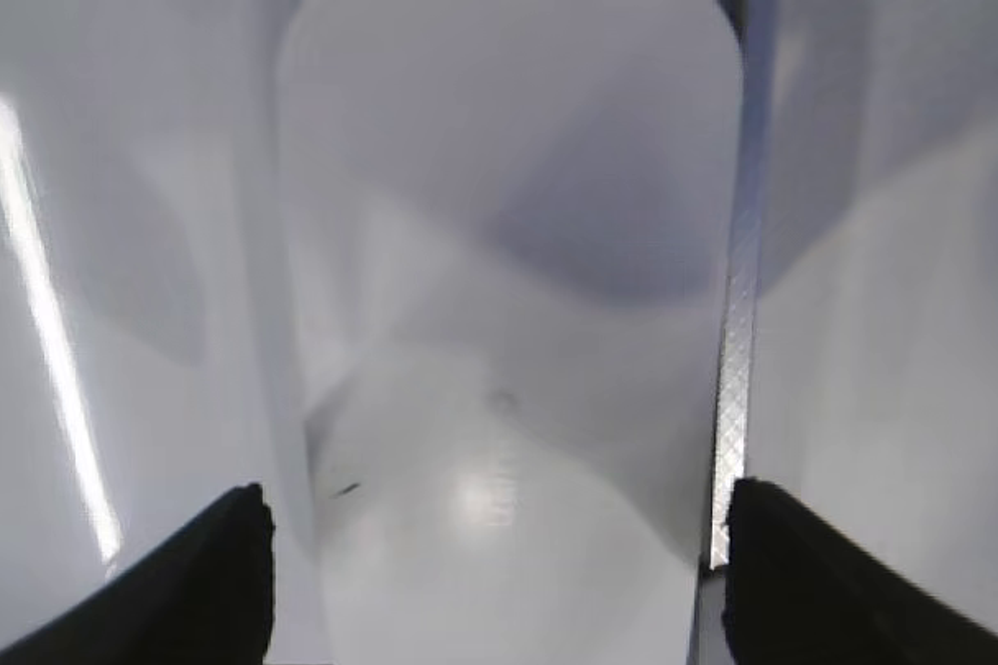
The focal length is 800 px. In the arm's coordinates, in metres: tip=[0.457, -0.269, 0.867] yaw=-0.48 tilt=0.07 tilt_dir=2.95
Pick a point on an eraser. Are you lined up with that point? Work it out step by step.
Eraser: at (499, 329)
Spot straight below the gripper: (500, 475)
Error right in the picture ≈ -0.001 m
Error up in the picture ≈ 0.025 m
Picture right, in the arm's axes = (cos(yaw), sin(yaw)) = (cos(-0.48), sin(-0.48)) = (0.887, -0.462)
Picture up, in the arm's axes = (-sin(yaw), cos(yaw)) = (0.462, 0.887)
Move = error right × picture right + error up × picture up = -0.001 × (0.887, -0.462) + 0.025 × (0.462, 0.887) = (0.011, 0.023) m
New position = tip + move = (0.457, -0.269) + (0.011, 0.023) = (0.468, -0.246) m
Distance to move = √(0.011² + 0.023²) = 0.025 m
Lined up (within 0.02 m)? 0.025 ≥ 0.02, so no
